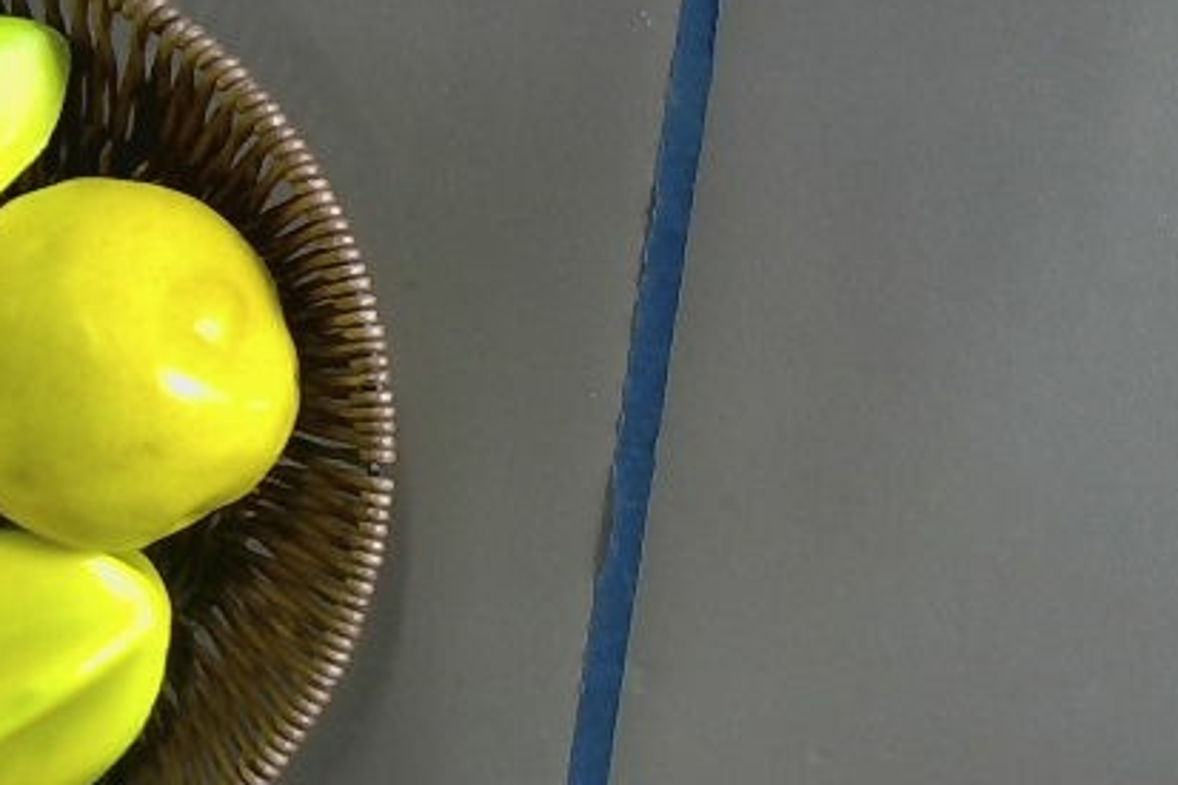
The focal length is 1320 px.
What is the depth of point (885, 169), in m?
0.33
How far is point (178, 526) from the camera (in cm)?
27.1
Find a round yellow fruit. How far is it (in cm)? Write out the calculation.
Location: (115, 392)
Opposite edges: (49, 186), (165, 535)
Span in pixels = sqrt((165 - 49)^2 + (535 - 186)^2) = 368 px
Actual span ≈ 7.4 cm
Depth = focal length * actual span / span in pixels = 1320 * 7.4 / 368 = 26.5 cm
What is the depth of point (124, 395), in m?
0.25
